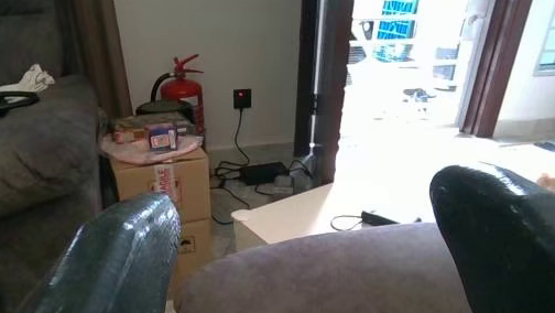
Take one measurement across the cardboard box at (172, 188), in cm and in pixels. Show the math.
Real size ≈ 21.8 cm
Opposite edges: (118, 195), (208, 184)
Apparent size = √((208 - 118)² + (195 - 184)²) = 91 px
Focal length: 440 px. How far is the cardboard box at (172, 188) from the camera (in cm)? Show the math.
Depth = focal length × real size / apparent size = 440 × 21.8 / 91 = 105.4 cm
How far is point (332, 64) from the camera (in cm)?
101.2
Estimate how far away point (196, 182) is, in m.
1.10
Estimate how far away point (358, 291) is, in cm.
44.6
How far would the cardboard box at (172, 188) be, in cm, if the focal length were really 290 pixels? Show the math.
Depth = focal length × real size / apparent size = 290 × 21.8 / 91 = 69.5 cm
